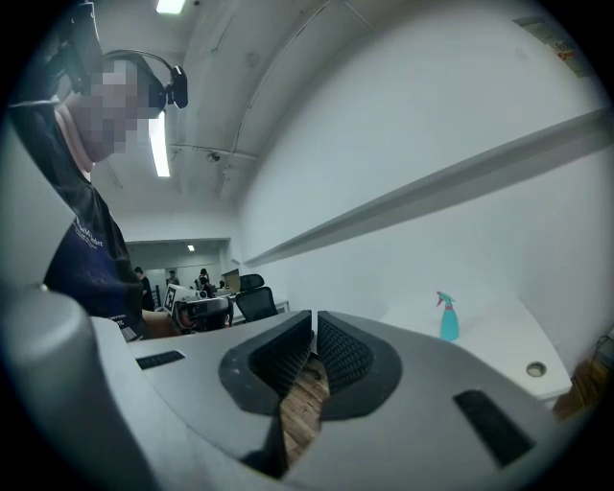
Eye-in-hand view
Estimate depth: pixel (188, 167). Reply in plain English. Pixel (188, 167) has a depth from the camera of 1.90m.
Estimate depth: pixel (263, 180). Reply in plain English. Pixel (263, 180) has a depth from the camera of 1.86m.
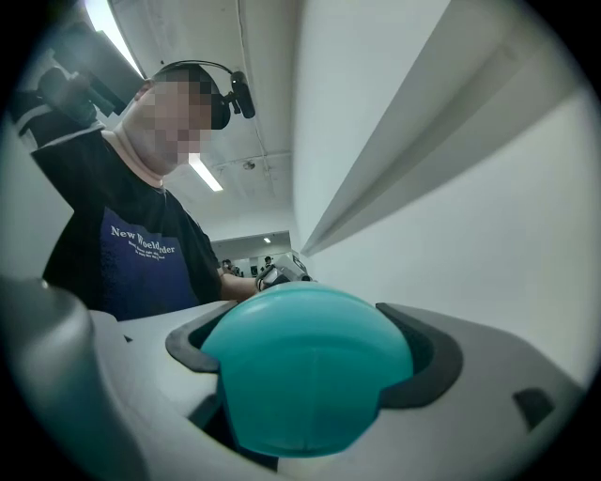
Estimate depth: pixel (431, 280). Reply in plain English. Pixel (431, 280) has a depth from the camera of 0.32m.
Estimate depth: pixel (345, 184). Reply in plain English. Pixel (345, 184) has a depth from the camera of 0.50m.
